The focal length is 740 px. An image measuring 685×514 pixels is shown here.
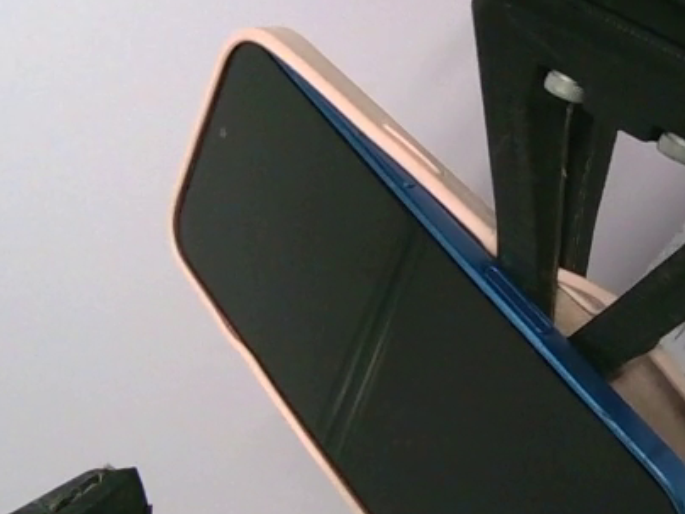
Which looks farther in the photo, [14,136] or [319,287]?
[14,136]

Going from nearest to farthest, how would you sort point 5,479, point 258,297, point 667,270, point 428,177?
point 667,270, point 428,177, point 258,297, point 5,479

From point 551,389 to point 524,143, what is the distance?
0.143ft

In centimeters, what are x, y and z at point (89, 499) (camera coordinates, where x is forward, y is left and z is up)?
(9.0, 2.8, -2.8)

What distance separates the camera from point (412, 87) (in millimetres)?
409

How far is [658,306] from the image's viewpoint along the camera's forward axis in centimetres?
11.4

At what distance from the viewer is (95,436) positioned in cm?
41.6

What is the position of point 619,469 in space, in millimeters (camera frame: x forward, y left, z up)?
(117, -46, -36)

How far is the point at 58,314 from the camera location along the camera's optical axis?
0.396 metres

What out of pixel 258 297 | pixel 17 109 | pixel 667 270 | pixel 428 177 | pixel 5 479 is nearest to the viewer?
pixel 667 270

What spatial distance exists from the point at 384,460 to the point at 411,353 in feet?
0.091

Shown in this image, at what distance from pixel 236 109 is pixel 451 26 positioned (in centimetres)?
25.8

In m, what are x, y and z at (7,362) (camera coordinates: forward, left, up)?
(0.396, 0.162, -0.052)

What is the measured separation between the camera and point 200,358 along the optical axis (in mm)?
419

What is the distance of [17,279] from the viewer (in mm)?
388

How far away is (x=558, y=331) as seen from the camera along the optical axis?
130 mm

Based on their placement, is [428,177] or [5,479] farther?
[5,479]

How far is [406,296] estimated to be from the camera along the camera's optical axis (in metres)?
0.150

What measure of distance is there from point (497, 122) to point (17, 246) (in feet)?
1.039

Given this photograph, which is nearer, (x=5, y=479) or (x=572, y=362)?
(x=572, y=362)

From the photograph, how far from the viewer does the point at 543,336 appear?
5.04 inches

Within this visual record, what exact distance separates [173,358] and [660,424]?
0.326 m

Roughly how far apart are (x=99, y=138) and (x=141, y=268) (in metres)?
0.068
